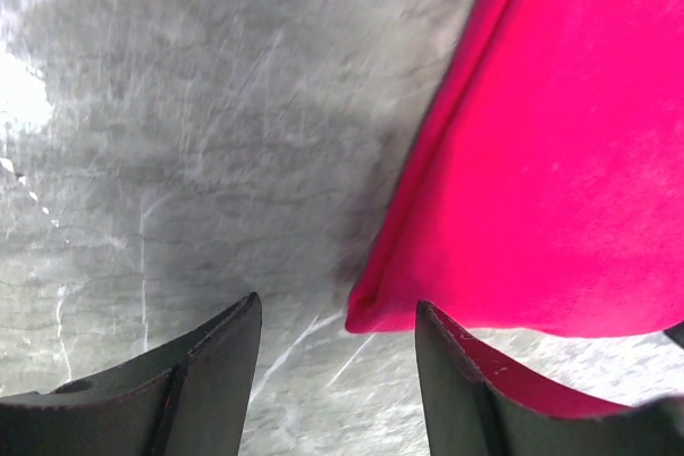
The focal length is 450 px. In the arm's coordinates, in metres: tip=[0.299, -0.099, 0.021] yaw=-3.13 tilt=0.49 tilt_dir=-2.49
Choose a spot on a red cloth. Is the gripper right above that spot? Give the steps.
Red cloth: pixel (554, 210)
Spot straight below the gripper: (324, 286)
Error right in the picture ≈ 0.080 m
Error up in the picture ≈ 0.024 m
Picture right, in the arm's axes = (cos(yaw), sin(yaw)) = (cos(-3.13), sin(-3.13)) = (-1.000, -0.012)
Picture up, in the arm's axes = (-sin(yaw), cos(yaw)) = (0.012, -1.000)
Move = error right × picture right + error up × picture up = 0.080 × (-1.000, -0.012) + 0.024 × (0.012, -1.000) = (-0.080, -0.025) m
Target = tip + move = (0.299, -0.099) + (-0.080, -0.025) = (0.219, -0.124) m
Distance to move = √((-0.080)² + (-0.025)²) = 0.084 m
Lined up (within 0.02 m)? 0.084 ≥ 0.02, so no
